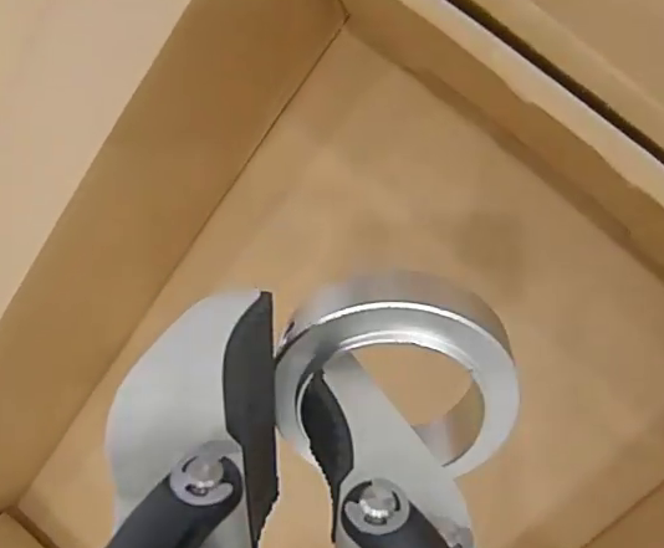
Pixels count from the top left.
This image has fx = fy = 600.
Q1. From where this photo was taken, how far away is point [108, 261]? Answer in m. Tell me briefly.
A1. Roughly 0.232 metres.

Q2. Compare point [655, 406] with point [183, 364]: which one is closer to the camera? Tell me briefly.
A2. Point [183, 364] is in front.

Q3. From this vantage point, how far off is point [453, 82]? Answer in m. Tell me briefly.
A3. 0.210 metres from the camera.

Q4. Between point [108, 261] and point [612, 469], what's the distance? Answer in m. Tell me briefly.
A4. Straight line: 0.209 metres.

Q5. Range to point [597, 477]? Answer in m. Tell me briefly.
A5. The depth is 0.223 metres.

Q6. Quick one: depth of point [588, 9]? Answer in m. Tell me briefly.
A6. It's roughly 0.217 metres from the lens.

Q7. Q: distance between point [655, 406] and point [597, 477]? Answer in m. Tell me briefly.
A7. Around 0.034 metres, point to point.

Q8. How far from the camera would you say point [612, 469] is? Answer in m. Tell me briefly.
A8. Its depth is about 0.221 metres.

